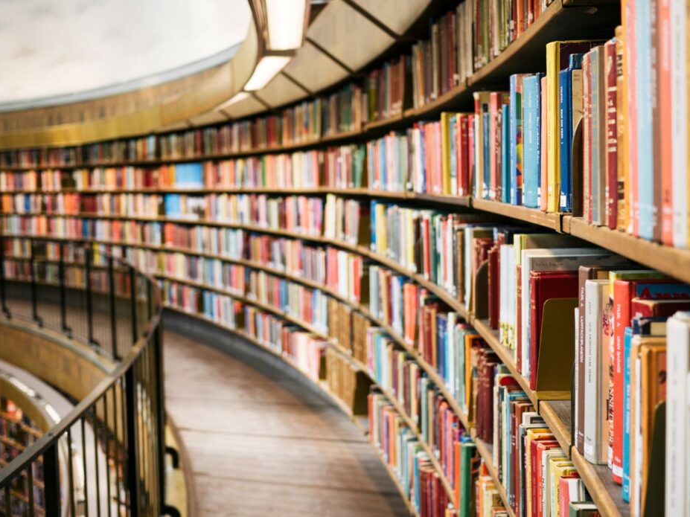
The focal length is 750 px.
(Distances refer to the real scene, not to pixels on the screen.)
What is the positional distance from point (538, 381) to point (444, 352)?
1104 mm

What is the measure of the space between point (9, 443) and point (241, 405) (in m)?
3.53

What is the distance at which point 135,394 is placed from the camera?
8.88 feet

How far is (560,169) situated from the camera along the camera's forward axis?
1.46 m

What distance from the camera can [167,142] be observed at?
7917 millimetres

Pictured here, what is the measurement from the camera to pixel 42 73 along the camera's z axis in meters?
9.79

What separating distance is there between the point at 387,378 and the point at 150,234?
205 inches

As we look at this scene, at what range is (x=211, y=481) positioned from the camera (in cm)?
421

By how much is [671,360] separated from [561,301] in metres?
0.64

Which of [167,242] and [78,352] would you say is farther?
[167,242]

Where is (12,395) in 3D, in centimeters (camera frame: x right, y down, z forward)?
(-311, 128, 703)

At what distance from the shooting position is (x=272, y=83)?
4.98 meters

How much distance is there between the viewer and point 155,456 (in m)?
3.28

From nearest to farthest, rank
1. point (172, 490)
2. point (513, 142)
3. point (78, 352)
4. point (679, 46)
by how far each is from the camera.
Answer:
point (679, 46)
point (513, 142)
point (172, 490)
point (78, 352)

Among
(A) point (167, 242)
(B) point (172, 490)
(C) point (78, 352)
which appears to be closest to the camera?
(B) point (172, 490)

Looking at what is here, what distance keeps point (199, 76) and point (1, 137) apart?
11.8ft

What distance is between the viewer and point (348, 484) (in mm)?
4145

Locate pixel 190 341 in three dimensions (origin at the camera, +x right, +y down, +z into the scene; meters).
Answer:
(-1.59, 0.86, 7.71)

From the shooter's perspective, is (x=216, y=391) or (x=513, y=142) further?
(x=216, y=391)

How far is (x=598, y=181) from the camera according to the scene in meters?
1.22

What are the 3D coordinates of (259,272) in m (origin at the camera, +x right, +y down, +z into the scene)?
(-0.73, 0.12, 6.37)

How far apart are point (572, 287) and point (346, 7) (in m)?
2.20

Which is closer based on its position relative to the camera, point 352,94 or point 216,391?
point 352,94
